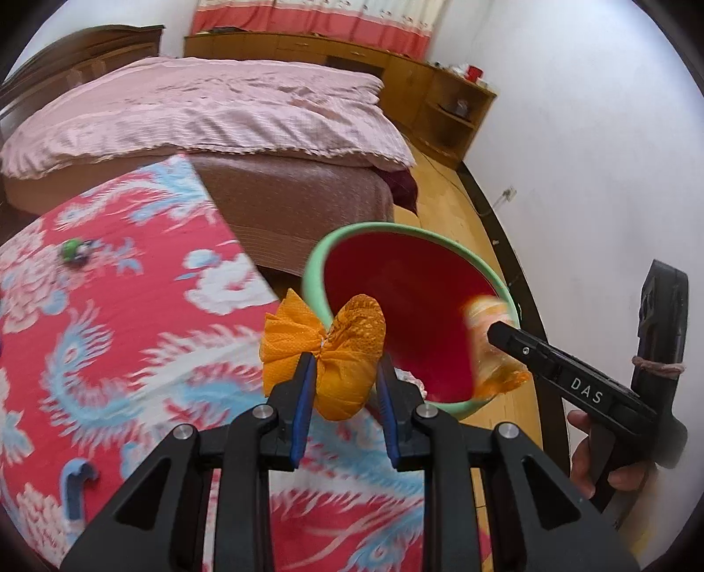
What's the camera depth reading for the floral tablecloth @ 131,334?
147 mm.

For this image, determine the depth of the surface at 213,298.
185 mm.

Is the surface at 405,148 nearer the camera than the surface at 432,338, or is it the reverse?
The surface at 432,338.

the surface at 430,379 further than 1000 mm from cam
No.

What's the depth to the surface at 275,178?
538 mm.

What is the distance between the camera and the surface at 249,333?
176 mm.

